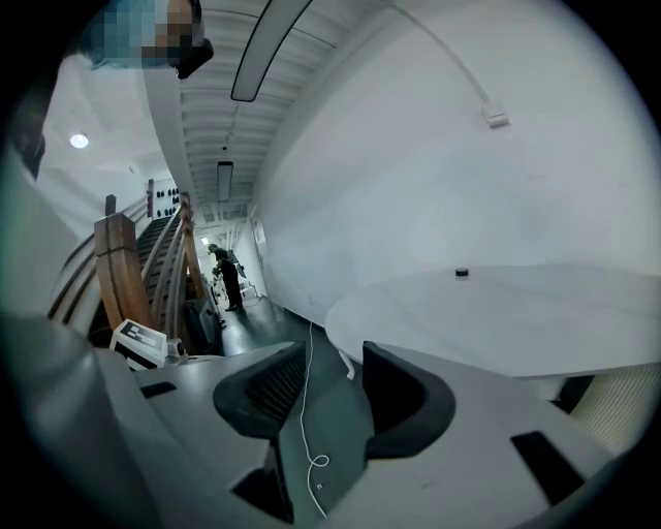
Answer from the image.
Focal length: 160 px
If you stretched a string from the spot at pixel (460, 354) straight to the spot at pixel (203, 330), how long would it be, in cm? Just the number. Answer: 222.6
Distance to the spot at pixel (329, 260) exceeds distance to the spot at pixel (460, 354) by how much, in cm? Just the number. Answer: 113.6
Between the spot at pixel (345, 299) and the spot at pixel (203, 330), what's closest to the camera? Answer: spot at pixel (345, 299)
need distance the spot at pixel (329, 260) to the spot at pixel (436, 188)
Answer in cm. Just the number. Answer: 93.8
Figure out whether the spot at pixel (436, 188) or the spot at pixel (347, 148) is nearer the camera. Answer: spot at pixel (436, 188)
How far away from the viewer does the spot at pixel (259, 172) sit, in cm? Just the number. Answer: 239.7
